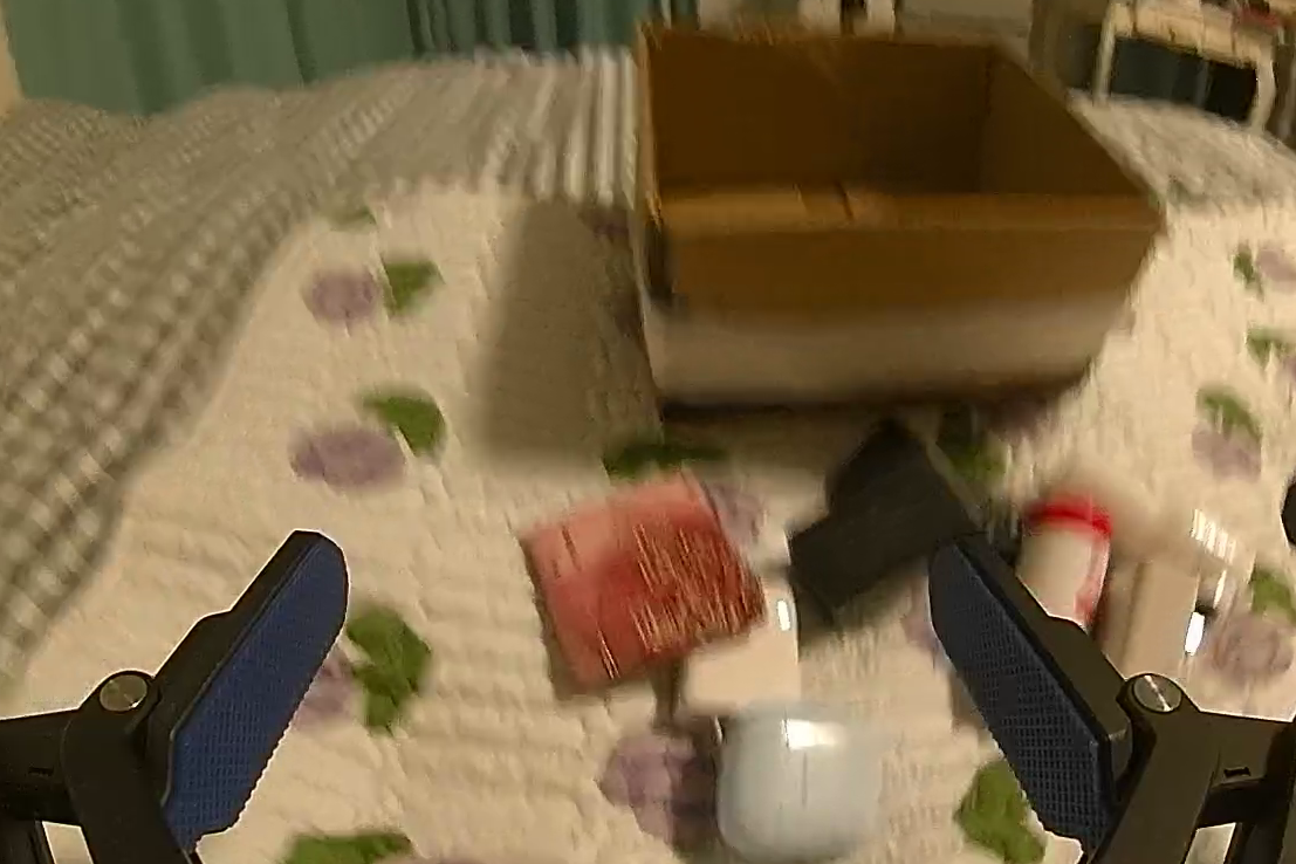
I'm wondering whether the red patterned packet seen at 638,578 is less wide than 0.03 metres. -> No.
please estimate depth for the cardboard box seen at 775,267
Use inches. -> About 9.5 inches from the camera.
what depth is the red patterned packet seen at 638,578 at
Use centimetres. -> That's 23.2 centimetres.
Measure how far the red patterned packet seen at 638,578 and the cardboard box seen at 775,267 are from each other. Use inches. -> That's roughly 4.5 inches.
